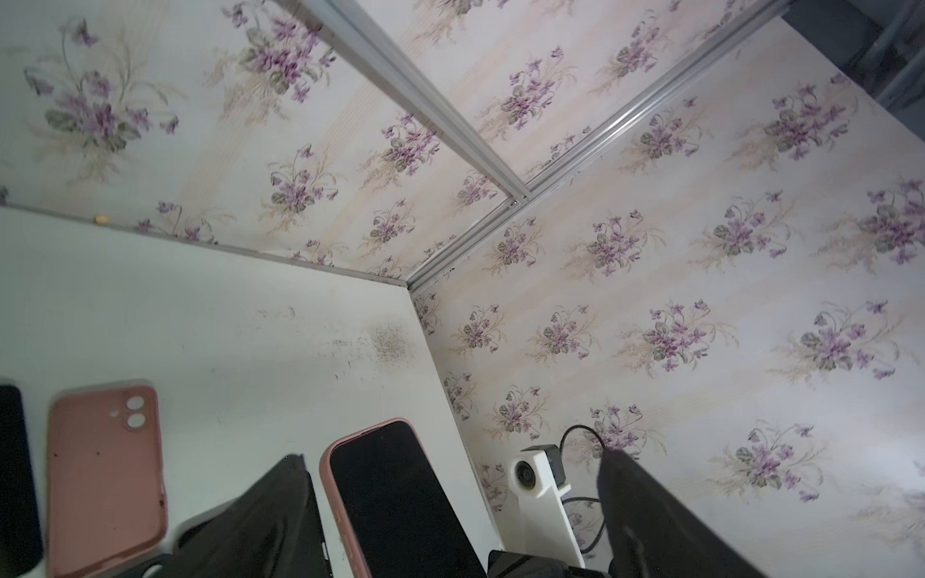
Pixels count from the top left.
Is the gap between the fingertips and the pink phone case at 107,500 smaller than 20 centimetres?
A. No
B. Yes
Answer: A
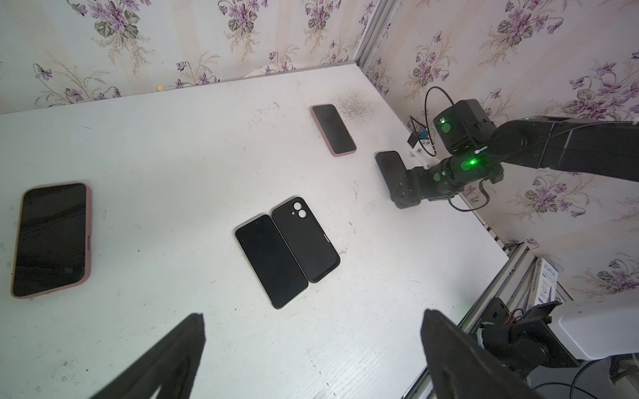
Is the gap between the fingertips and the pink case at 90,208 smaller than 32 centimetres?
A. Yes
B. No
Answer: B
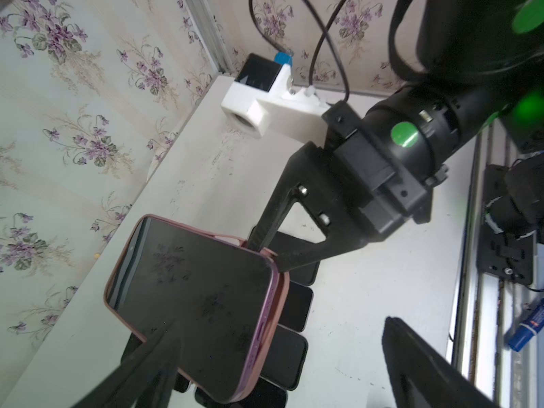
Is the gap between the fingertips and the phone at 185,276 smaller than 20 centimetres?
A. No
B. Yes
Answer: B
